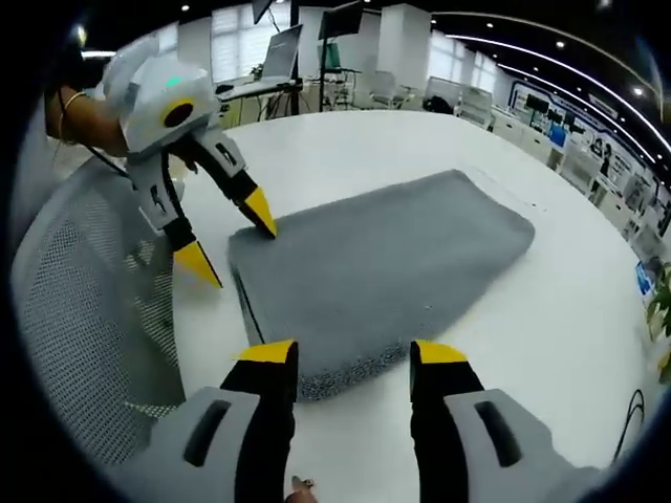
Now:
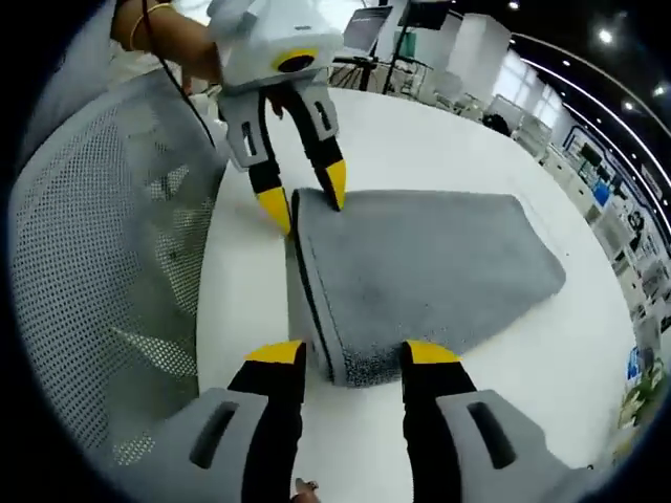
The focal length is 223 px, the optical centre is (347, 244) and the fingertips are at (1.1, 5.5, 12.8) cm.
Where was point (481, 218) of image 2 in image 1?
[429, 201]
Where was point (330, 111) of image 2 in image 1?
[232, 148]
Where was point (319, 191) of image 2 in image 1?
[251, 227]
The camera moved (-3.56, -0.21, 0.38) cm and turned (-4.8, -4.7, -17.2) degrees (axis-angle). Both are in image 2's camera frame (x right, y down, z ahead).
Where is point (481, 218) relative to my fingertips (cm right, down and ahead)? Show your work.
Same point in image 1: (429, 201)
Lens distortion: too large to triangulate
Depth by eye ≈ 23.9 cm
Right of the camera ≈ 16.7 cm
Down from the camera ≈ -3.2 cm
Offset = (right, down, depth) − fingertips = (16.7, -3.2, 23.9) − (1.1, 5.5, 12.8) = (15.6, -8.7, 11.1) cm
If I closed now, would that point be between the fingertips? no
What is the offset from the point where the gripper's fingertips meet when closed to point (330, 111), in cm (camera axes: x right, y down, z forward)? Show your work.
Same point in image 1: (232, 148)
Lens distortion: too large to triangulate
Depth by eye ≈ 16.4 cm
Right of the camera ≈ -1.4 cm
Down from the camera ≈ -11.3 cm
Offset = (right, down, depth) − fingertips = (-1.4, -11.3, 16.4) − (1.1, 5.5, 12.8) = (-2.5, -16.8, 3.6) cm
If I closed now, would that point be between the fingertips? no
